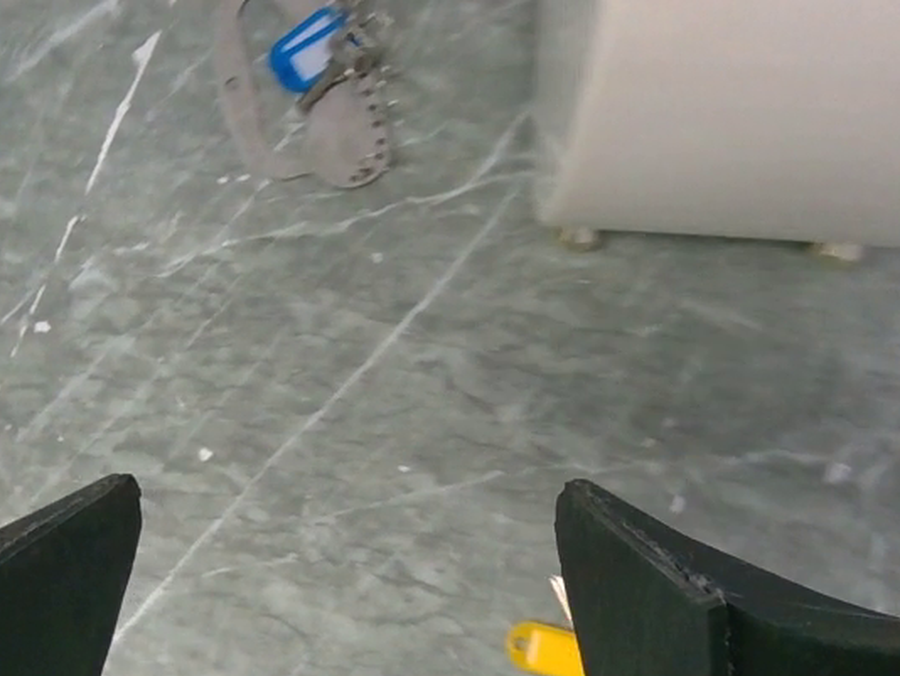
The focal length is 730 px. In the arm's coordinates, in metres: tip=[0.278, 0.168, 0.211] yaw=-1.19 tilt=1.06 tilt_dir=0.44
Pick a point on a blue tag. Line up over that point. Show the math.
Blue tag: pixel (300, 54)
Spot straight below the gripper: (408, 520)
Error right in the image ≈ -0.055 m
Error up in the image ≈ 0.245 m
Image right, in the arm's axes = (cos(yaw), sin(yaw)) = (cos(-1.19), sin(-1.19)) = (0.372, -0.928)
Image up, in the arm's axes = (-sin(yaw), cos(yaw)) = (0.928, 0.372)
Move = error right · image right + error up · image up = -0.055 · (0.372, -0.928) + 0.245 · (0.928, 0.372) = (0.207, 0.142) m
New position = tip + move = (0.278, 0.168) + (0.207, 0.142) = (0.485, 0.310) m
Length of the move = √(0.207² + 0.142²) = 0.251 m
Already lined up (within 0.02 m)? 0.251 ≥ 0.02, so no
